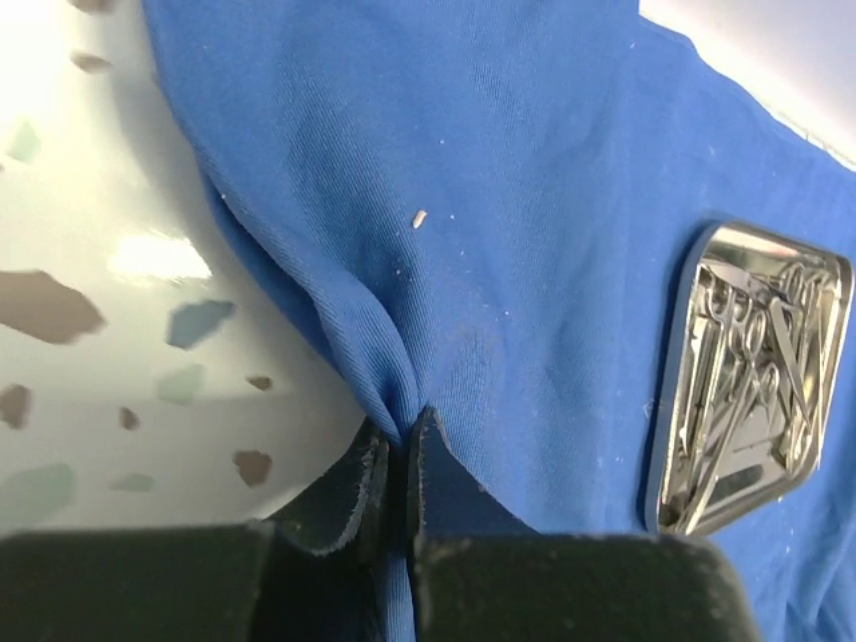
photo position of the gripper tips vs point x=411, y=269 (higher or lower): lower
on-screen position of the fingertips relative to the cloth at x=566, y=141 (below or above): below
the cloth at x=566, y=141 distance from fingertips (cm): 10.6
